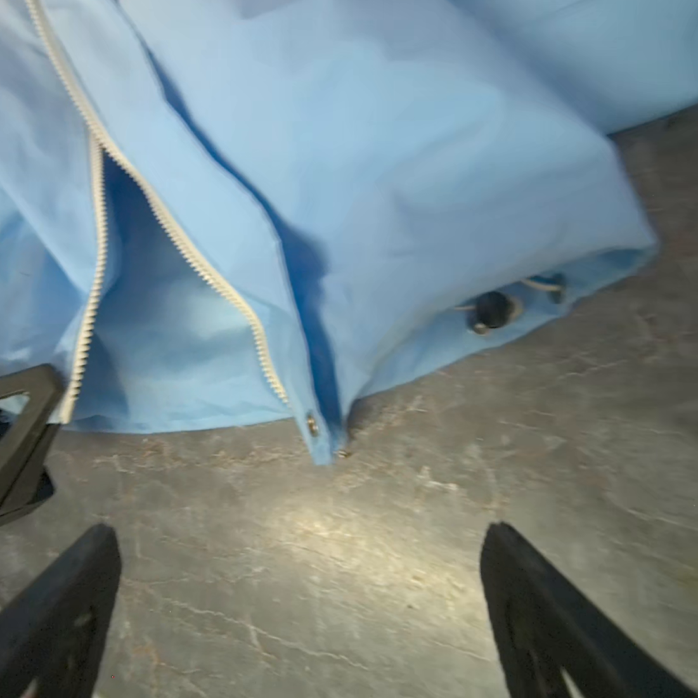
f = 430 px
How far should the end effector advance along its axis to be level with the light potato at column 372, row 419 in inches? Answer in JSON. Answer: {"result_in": null}
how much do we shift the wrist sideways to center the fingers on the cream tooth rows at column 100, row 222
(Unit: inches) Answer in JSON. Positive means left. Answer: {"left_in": 4}
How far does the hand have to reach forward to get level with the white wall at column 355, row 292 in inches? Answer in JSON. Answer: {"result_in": null}
